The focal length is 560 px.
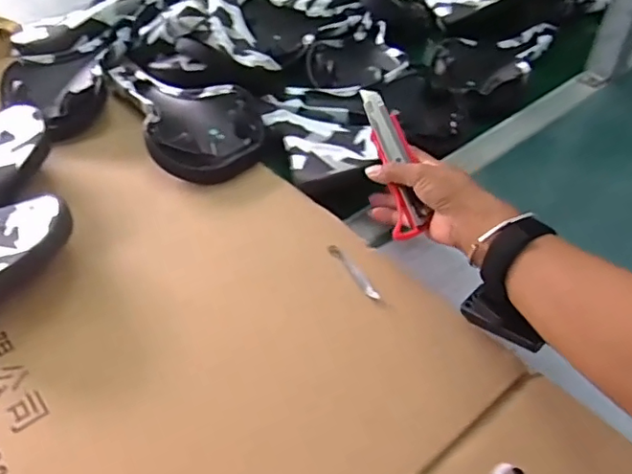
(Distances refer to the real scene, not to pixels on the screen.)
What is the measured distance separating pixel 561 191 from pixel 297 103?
474 mm

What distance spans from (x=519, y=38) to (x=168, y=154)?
587mm

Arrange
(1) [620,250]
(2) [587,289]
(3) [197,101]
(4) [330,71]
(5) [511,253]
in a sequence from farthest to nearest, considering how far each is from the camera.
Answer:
1. (1) [620,250]
2. (4) [330,71]
3. (3) [197,101]
4. (5) [511,253]
5. (2) [587,289]

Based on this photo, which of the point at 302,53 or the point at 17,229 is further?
the point at 302,53

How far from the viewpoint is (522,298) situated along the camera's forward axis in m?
0.42

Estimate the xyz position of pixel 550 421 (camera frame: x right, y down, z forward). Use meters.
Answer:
(0.166, 0.131, 0.400)

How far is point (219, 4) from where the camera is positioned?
31.99 inches

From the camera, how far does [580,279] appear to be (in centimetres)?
37.5

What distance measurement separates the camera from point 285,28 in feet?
2.86

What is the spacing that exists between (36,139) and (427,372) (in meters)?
0.47

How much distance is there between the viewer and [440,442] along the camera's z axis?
41.2 centimetres

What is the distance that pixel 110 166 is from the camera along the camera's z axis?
0.62m

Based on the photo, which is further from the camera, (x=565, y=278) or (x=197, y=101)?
(x=197, y=101)

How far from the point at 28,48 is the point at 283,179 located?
1.487ft

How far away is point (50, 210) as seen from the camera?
0.50 m

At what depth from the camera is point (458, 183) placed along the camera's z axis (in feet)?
1.56

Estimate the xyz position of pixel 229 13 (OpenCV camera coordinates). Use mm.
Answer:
(-125, -319, 792)

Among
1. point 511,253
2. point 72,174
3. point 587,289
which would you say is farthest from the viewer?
point 72,174

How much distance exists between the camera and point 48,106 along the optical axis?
0.68m

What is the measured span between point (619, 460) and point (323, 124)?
18.17 inches

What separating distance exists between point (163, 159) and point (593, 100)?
62.3cm

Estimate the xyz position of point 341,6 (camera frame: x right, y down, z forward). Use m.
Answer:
(0.043, -0.395, 0.953)

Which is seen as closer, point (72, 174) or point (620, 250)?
point (72, 174)
